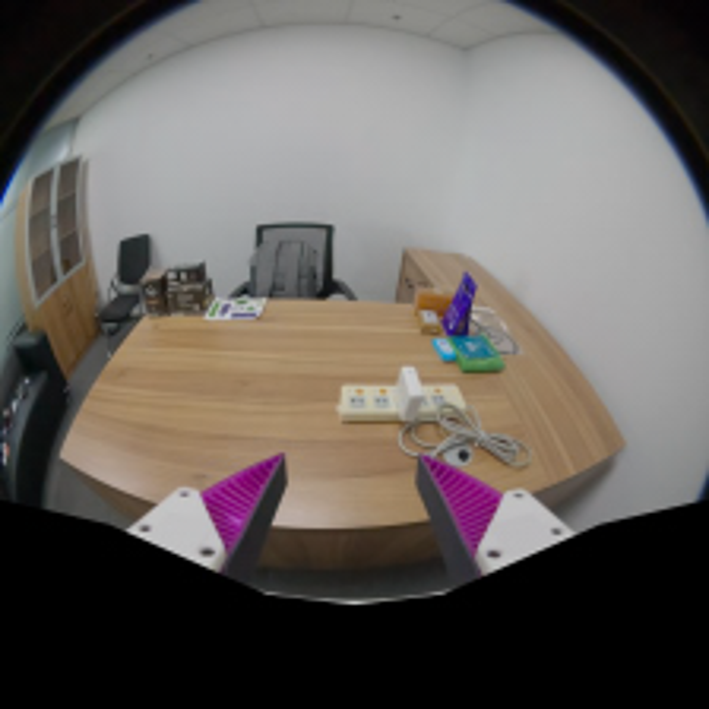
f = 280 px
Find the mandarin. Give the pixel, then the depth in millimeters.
I can't tell, because I don't see any mandarin.
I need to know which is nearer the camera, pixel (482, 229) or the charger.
the charger
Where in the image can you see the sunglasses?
I can't see the sunglasses here.
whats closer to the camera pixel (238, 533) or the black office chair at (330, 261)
pixel (238, 533)
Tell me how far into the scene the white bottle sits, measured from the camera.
No white bottle in view, so I can't say.
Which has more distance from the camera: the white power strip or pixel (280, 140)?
pixel (280, 140)
